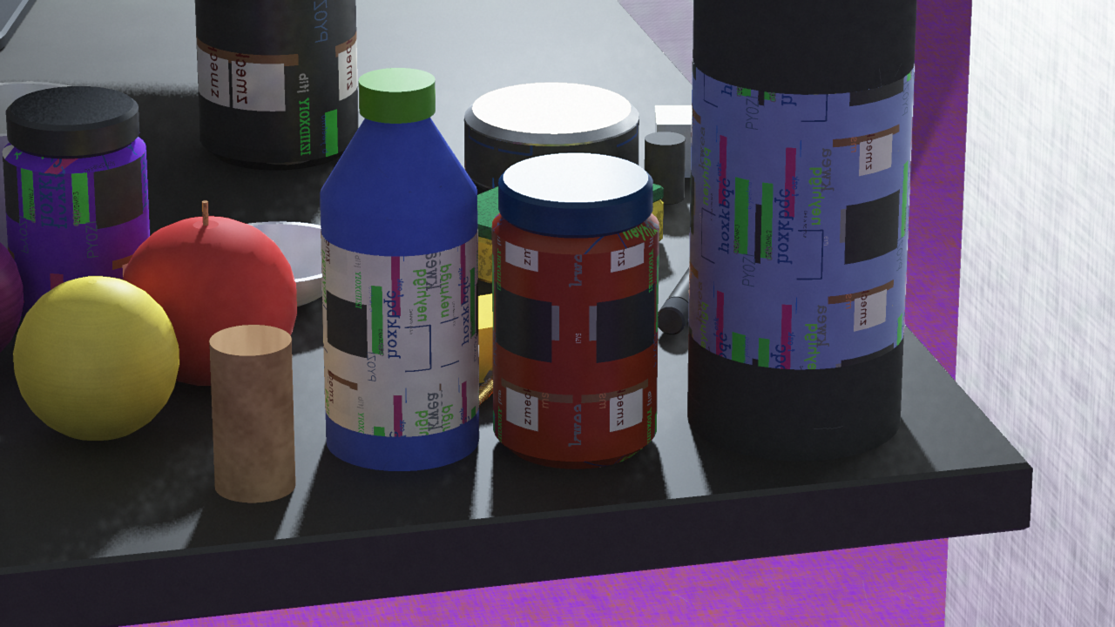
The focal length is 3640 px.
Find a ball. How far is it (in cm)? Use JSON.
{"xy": [96, 358], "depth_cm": 144.3}
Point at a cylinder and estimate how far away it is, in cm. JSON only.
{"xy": [253, 413], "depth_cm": 141.3}
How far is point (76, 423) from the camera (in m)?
1.456
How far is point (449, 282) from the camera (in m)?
1.433
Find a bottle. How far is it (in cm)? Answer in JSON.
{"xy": [400, 286], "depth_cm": 142.5}
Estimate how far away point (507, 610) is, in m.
3.297
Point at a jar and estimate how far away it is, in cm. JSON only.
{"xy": [73, 186], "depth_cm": 152.9}
